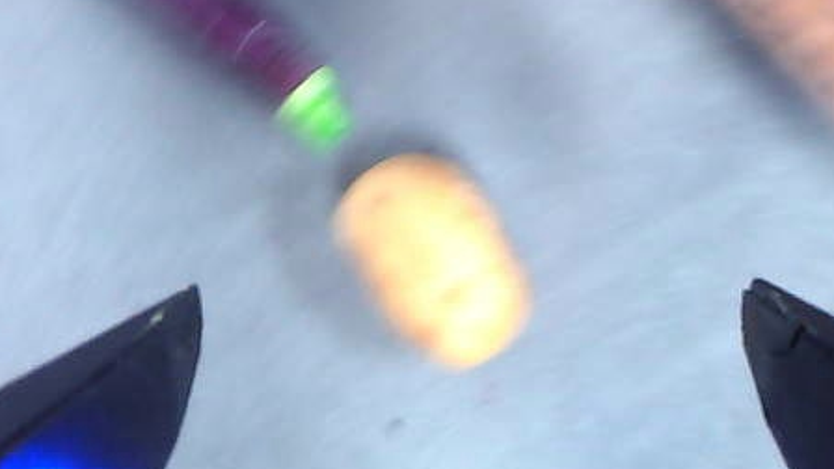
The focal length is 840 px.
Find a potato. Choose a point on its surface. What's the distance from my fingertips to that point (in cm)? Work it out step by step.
Where the fingertips would meet: at (473, 311), depth ≈ 13.3 cm
Potato: at (419, 233), depth ≈ 33.8 cm
Ahead = object depth − fingertip depth = 33.8 − 13.3 = 20.5 cm
Right of the fingertips ≈ -2.2 cm
Down from the fingertips ≈ 1.0 cm
Distance = √(ahead² + right² + down²) = √(20.5² + (-2.2)² + 1.0²) = 20.6 cm
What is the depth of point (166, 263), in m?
0.384
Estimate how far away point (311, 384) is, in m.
0.376
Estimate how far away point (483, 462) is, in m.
0.372
